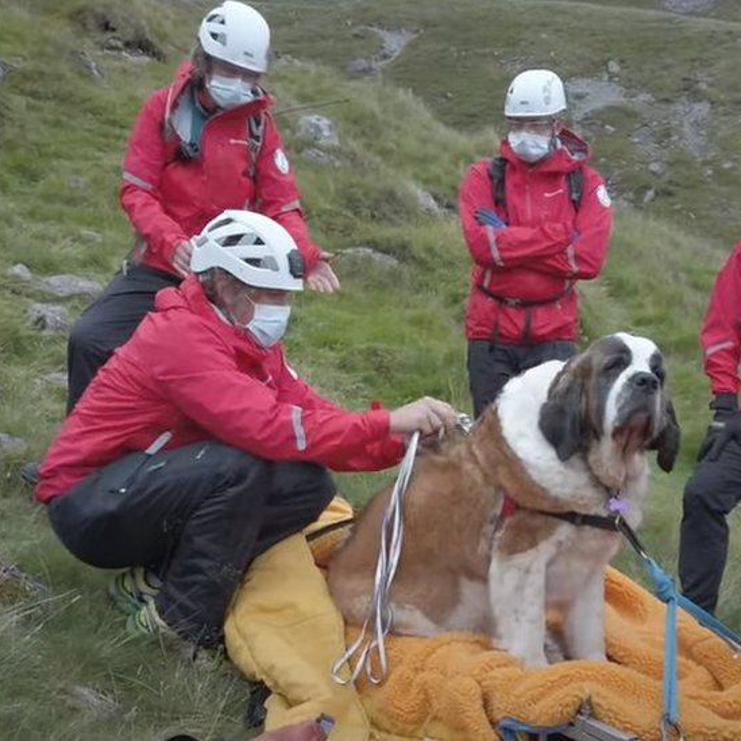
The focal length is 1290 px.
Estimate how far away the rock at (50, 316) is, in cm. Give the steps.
Edge pixels: (29, 318), (72, 318)
True size: about 33.2 cm
Size in the image = 72 - 29 = 43 px
Depth = focal length * true size / size in the image = 1290 * 33.2 / 43 = 996.0 cm
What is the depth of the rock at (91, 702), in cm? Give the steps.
Edge pixels: (66, 690), (117, 708)
True size: about 19.9 cm
Size in the image = sqrt((117 - 66)^2 + (708 - 690)^2) = 54 px
Depth = focal length * true size / size in the image = 1290 * 19.9 / 54 = 475.4 cm
